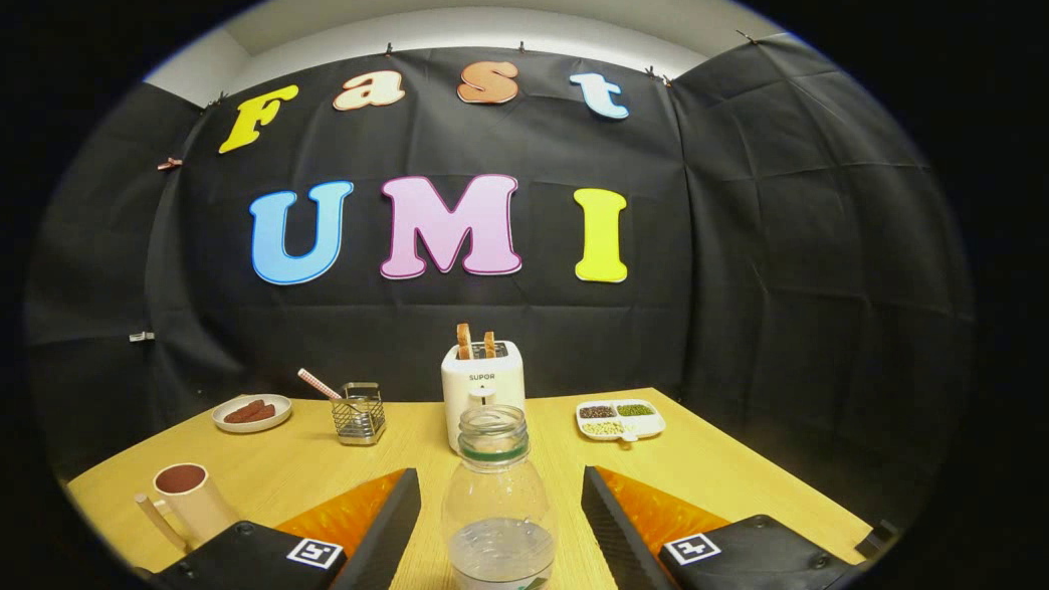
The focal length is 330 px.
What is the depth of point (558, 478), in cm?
38.1
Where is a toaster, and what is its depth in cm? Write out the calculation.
Position in the image: (484, 378)
Edges: (444, 400), (523, 392)
Apparent span = √((523 − 444)² + (400 − 392)²) = 79 px
Physical span ≈ 11.3 cm
Distance from the camera = focal length × physical span ÷ apparent span = 330 × 11.3 ÷ 79 = 47.2 cm
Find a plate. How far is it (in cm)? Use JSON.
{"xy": [243, 400], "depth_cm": 57.8}
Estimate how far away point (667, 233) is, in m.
0.817
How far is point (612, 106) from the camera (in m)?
0.741
